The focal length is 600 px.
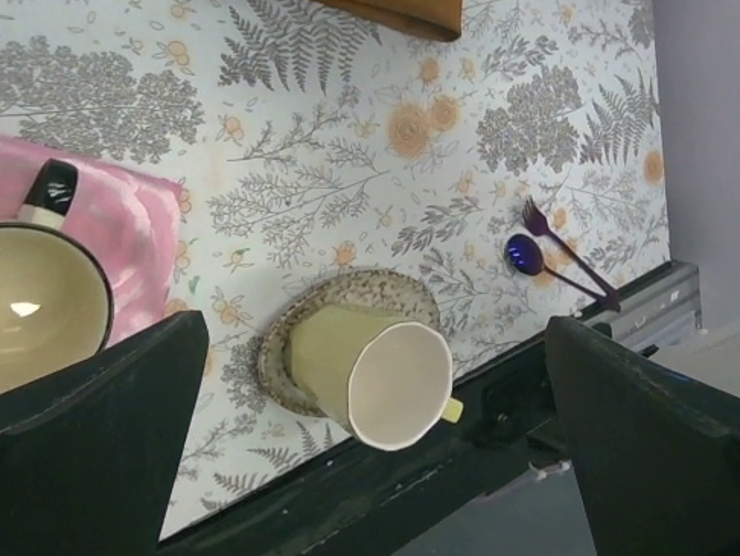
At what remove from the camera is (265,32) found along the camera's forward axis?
1.372 feet

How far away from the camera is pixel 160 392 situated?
4.78 inches

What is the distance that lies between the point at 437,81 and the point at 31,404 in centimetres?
47.2

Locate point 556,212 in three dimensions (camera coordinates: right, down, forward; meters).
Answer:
(0.194, -0.068, 0.615)

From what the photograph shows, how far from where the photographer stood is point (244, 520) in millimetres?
468

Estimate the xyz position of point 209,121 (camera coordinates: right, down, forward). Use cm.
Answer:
(-11.0, -10.7, 40.6)

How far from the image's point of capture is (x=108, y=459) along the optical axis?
0.324 ft

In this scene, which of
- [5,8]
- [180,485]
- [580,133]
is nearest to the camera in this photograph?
[5,8]

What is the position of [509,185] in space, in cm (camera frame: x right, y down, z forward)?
(13.4, -9.0, 57.1)

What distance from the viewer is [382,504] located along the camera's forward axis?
21.25 inches

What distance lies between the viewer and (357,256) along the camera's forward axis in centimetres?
48.8

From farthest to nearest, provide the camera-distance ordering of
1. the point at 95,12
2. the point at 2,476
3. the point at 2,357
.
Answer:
the point at 95,12 > the point at 2,357 > the point at 2,476

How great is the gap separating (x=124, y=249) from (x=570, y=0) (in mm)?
487

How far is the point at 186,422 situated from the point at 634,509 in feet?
0.31

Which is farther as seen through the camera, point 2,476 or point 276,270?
point 276,270

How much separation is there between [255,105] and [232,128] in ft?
0.08

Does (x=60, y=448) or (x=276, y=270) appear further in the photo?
(x=276, y=270)

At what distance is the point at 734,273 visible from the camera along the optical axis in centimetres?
73.7

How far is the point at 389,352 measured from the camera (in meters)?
0.39

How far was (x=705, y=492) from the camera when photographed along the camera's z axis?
7.7 cm

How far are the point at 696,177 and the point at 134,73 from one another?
0.66 m

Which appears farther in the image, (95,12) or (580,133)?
(580,133)

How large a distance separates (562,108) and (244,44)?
0.34m
